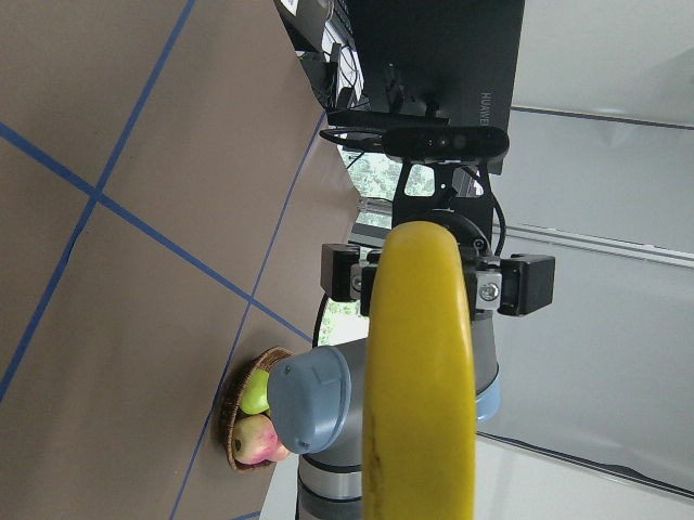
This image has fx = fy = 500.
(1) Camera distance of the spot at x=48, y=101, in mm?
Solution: about 444 mm
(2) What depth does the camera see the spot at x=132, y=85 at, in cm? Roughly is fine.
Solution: about 53 cm
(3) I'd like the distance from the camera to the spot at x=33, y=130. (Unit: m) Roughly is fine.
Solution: about 0.44 m
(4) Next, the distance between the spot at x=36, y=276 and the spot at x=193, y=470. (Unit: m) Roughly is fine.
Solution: about 0.48 m
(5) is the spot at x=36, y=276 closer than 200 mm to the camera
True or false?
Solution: false
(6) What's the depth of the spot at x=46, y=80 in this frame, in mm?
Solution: about 437 mm
